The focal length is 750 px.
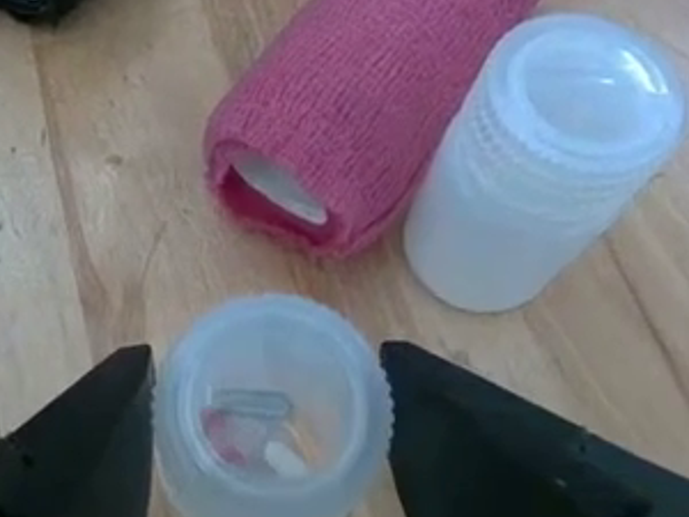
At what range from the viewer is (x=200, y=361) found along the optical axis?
0.097 metres

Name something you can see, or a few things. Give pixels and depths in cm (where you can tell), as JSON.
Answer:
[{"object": "white bottle", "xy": [538, 161], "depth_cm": 12.4}, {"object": "pink roll", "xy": [389, 47], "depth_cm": 15.6}, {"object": "small clear vial", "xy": [269, 419]}]

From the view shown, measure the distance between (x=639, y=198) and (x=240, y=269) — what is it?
0.096 metres

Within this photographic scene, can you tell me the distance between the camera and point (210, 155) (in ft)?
0.511

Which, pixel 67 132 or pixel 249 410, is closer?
pixel 249 410

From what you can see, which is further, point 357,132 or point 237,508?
point 357,132

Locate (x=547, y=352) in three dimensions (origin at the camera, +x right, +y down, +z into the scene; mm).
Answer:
(42, 20, 171)

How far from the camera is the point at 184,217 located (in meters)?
0.171

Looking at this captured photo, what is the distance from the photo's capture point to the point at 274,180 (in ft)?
0.506

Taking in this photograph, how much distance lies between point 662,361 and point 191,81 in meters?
0.126

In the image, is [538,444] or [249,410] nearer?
[538,444]

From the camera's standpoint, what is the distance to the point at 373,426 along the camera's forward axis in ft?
0.320

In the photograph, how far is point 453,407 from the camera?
0.282 ft

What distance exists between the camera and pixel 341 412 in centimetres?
9.8

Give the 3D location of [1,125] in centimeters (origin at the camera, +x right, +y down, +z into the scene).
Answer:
(-8.6, -3.4, 17.4)

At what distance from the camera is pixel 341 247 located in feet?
0.507

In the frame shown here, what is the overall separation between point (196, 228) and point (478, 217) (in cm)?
6.5

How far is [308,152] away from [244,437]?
2.53 inches
